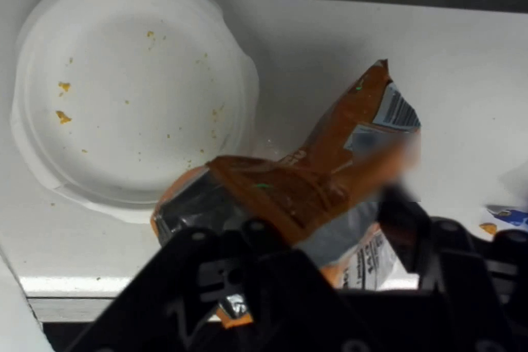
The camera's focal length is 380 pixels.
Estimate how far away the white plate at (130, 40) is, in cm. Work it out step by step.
Actual span ≈ 13.9 cm
Edges: (15, 90), (254, 112)
Span in the image = √((254 - 15)² + (112 - 90)²) = 240 px
Distance = focal length × actual span / span in the image = 380 × 13.9 / 240 = 22.0 cm
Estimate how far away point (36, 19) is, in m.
0.213
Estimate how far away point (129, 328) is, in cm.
8.2
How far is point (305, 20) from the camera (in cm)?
23.7
